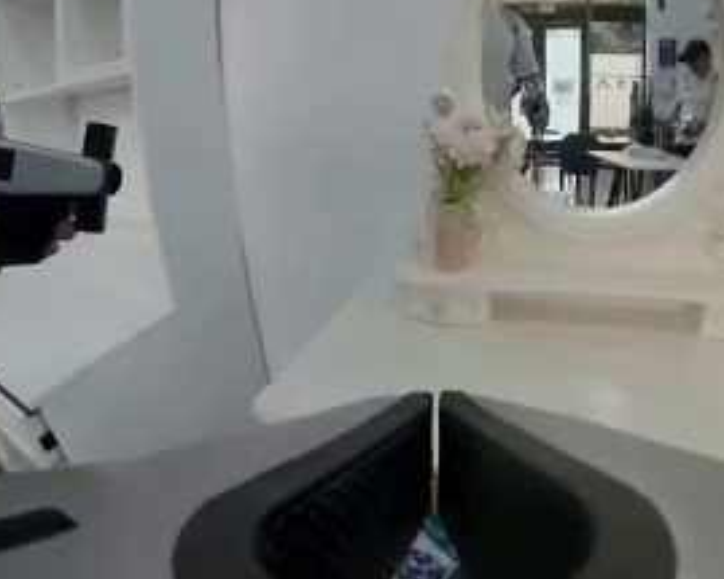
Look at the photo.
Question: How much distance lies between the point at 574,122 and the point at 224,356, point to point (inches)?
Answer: approximately 38.8 in

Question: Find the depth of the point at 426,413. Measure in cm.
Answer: approximately 10.8 cm

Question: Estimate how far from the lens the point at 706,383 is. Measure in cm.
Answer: approximately 48.6 cm

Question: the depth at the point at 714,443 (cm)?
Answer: approximately 39.7 cm

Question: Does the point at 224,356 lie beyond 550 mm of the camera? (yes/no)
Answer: yes

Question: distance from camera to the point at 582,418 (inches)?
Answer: approximately 19.3 in

